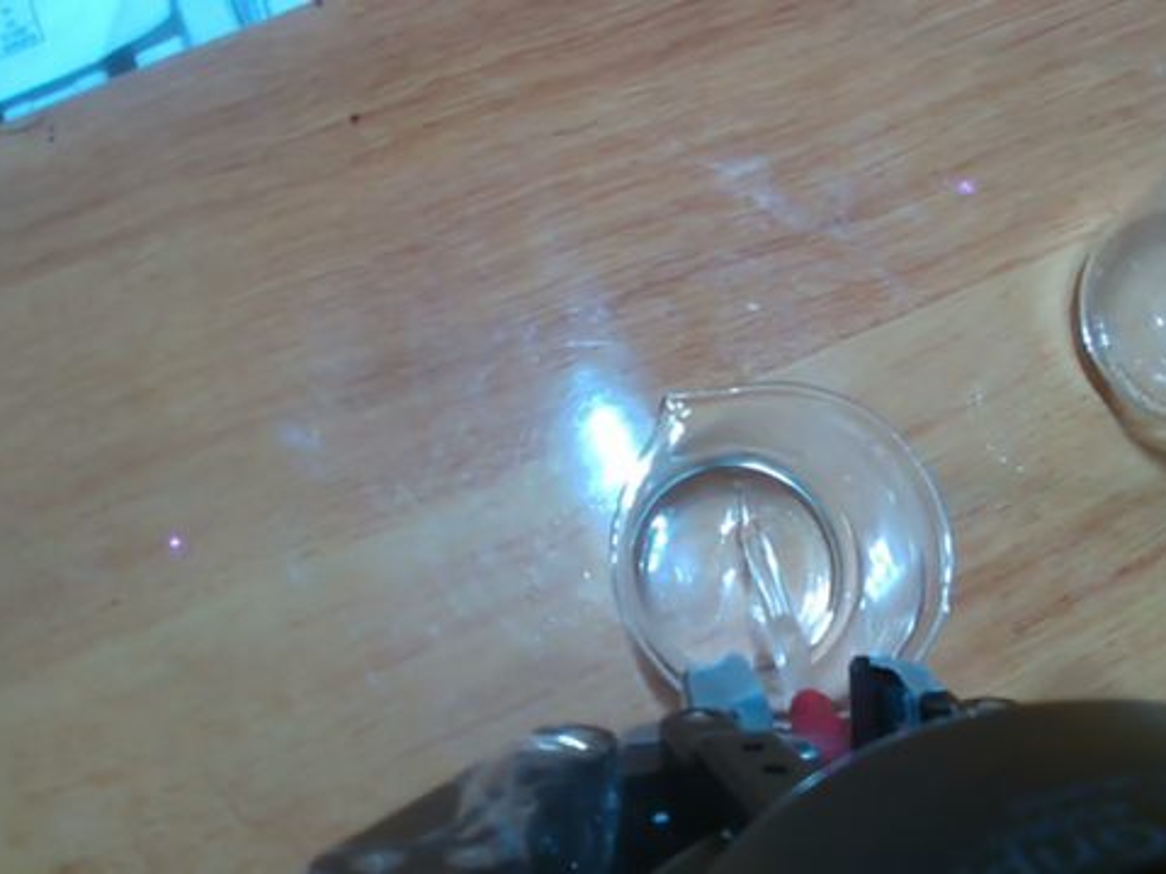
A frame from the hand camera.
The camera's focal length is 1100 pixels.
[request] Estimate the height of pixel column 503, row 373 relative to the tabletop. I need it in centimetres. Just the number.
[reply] 0.0
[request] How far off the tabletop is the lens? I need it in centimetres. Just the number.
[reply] 31.7
